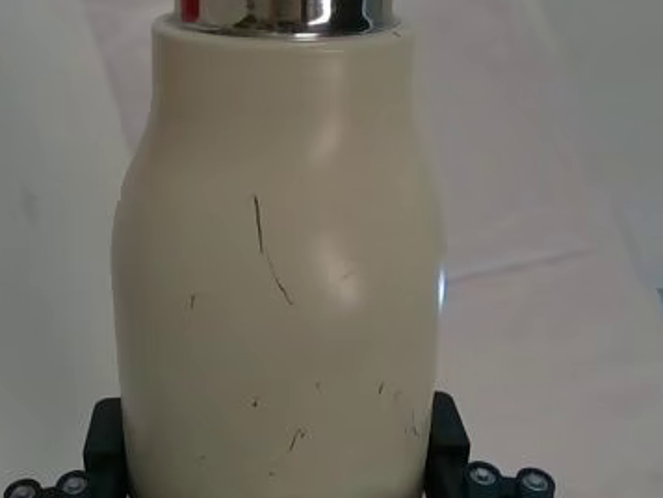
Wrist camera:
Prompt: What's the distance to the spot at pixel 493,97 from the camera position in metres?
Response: I'd estimate 0.54 metres.

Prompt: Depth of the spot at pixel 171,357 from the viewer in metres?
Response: The depth is 0.14 metres.

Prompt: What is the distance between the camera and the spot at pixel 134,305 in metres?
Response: 0.14 metres, roughly.

